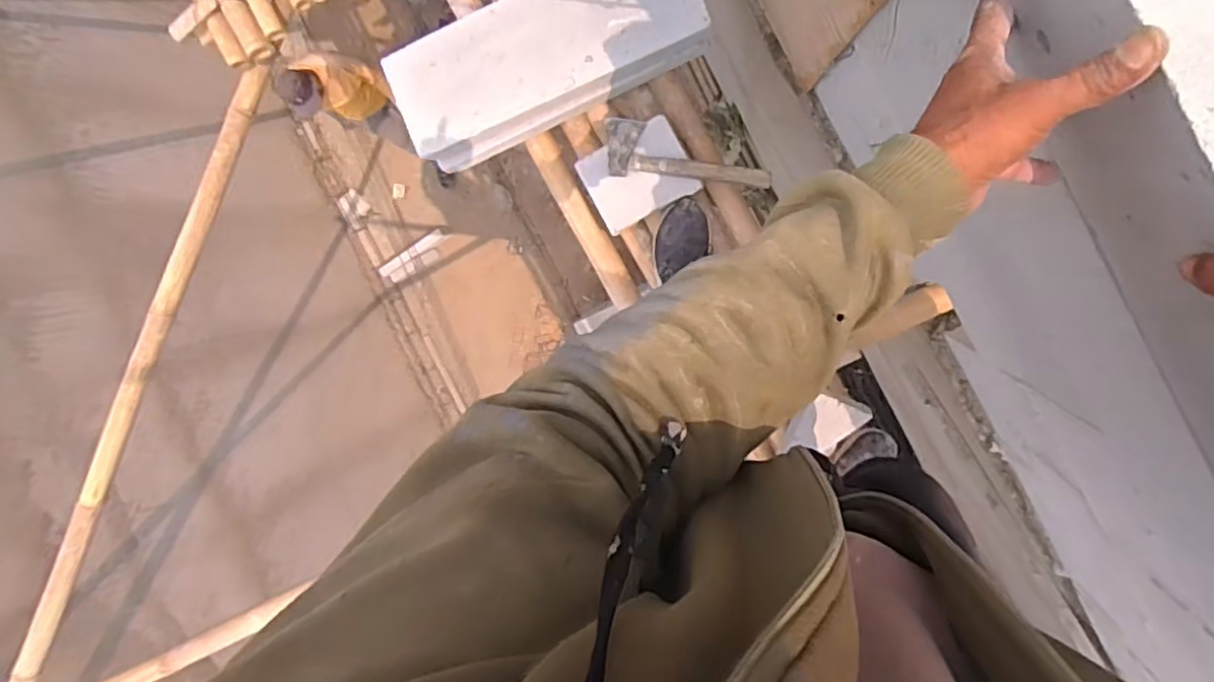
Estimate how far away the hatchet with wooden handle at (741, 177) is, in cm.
123.4
